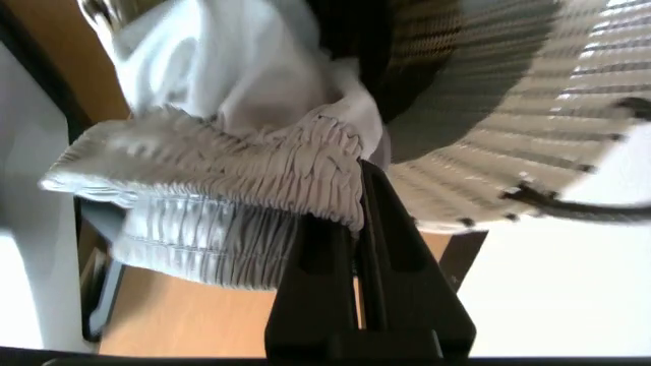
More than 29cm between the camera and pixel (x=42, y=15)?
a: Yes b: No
a
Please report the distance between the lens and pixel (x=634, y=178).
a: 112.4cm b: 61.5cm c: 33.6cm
b
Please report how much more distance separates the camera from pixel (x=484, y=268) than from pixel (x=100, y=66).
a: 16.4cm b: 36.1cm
b
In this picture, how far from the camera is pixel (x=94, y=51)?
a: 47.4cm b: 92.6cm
a
